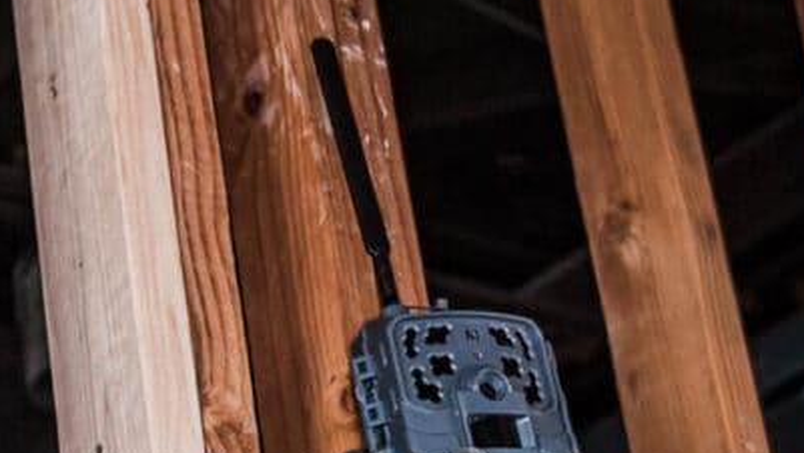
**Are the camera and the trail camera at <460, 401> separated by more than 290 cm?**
nope

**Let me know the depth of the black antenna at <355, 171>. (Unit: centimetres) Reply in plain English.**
From the lens, the black antenna at <355, 171> is about 203 cm away.

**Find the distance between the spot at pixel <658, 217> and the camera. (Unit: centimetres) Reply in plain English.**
The spot at pixel <658, 217> has a depth from the camera of 222 cm.

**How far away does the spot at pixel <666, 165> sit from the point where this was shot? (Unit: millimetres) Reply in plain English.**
From the viewpoint of this photo, the spot at pixel <666, 165> is 2225 mm away.

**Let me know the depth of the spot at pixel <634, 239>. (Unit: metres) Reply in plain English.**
The spot at pixel <634, 239> is at a depth of 2.22 m.

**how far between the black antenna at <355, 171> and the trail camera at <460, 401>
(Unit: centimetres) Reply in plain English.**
From the black antenna at <355, 171> to the trail camera at <460, 401> it is 19 cm.

